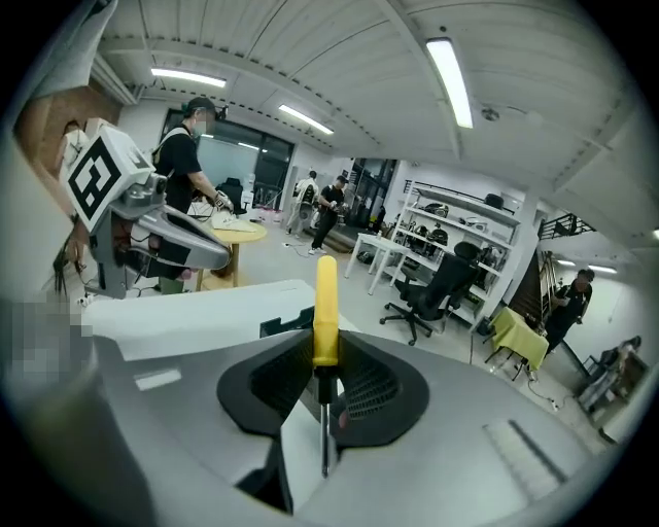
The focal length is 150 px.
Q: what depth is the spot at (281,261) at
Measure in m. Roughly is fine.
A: 2.44 m
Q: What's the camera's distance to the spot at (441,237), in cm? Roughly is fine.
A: 228 cm
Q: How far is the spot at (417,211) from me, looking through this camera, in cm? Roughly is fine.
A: 245 cm
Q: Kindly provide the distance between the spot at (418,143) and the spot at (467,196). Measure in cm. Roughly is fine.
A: 503 cm
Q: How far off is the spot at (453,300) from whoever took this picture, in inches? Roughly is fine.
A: 58 in
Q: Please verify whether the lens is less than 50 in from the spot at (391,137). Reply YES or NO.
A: NO
